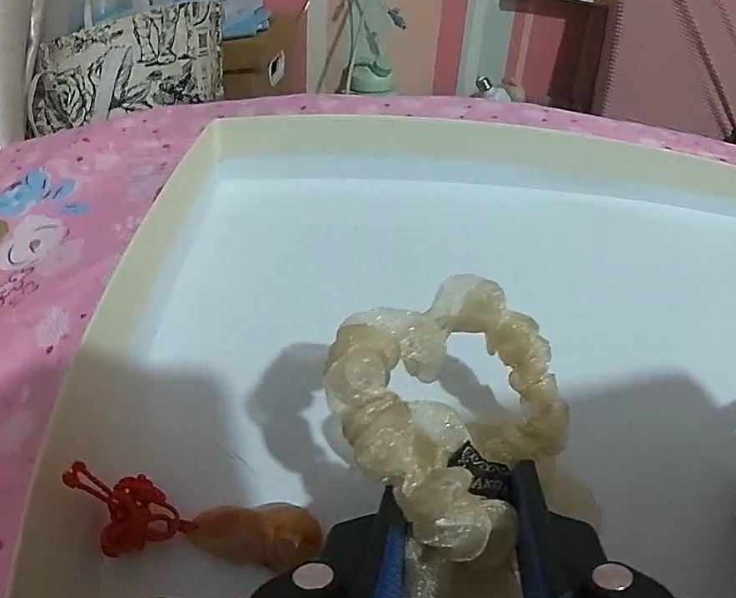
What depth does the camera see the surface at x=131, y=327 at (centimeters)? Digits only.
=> 15.1
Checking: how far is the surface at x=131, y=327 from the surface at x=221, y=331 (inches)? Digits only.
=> 1.3
